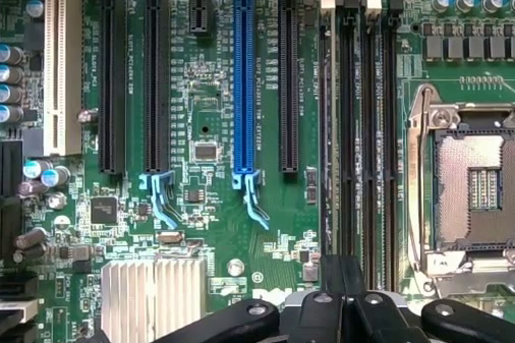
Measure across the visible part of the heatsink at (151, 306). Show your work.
Real size ≈ 4.6 cm
Endpoints: (100, 307), (205, 305)
Apparent size = sqrt((205 - 100)^2 + (307 - 305)^2) = 105 px
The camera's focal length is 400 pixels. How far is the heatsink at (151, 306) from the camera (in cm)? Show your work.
Distance from the camera = focal length * real size / apparent size = 400 * 4.6 / 105 = 17.5 cm
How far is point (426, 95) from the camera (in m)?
0.20
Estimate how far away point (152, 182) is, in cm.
17.8
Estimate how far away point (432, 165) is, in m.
0.20
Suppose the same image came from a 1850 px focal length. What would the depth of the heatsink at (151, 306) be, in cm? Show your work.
Distance from the camera = focal length * real size / apparent size = 1850 * 4.6 / 105 = 81.0 cm
